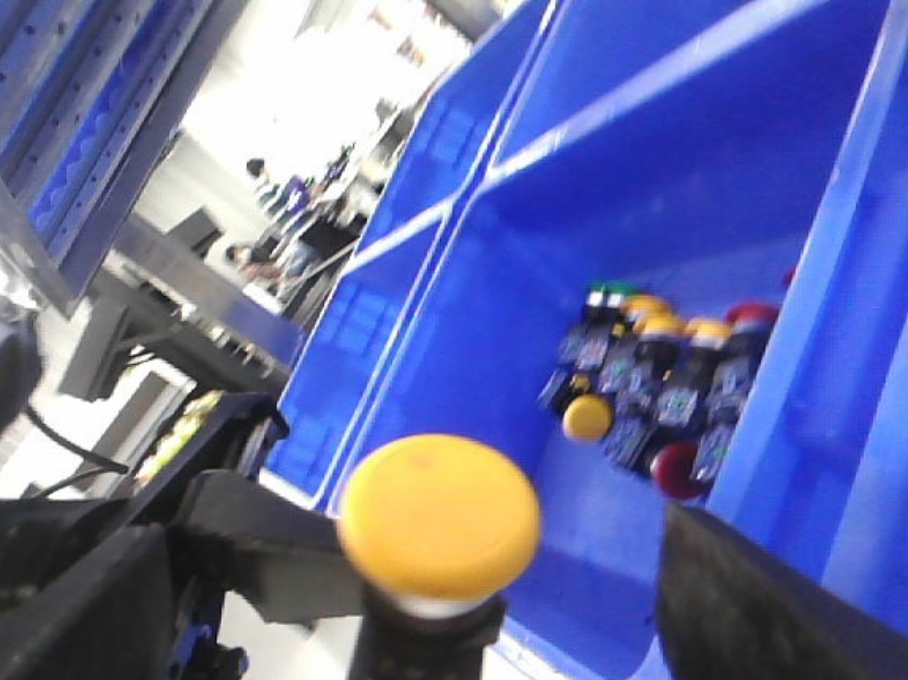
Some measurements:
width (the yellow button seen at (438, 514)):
0.037 m
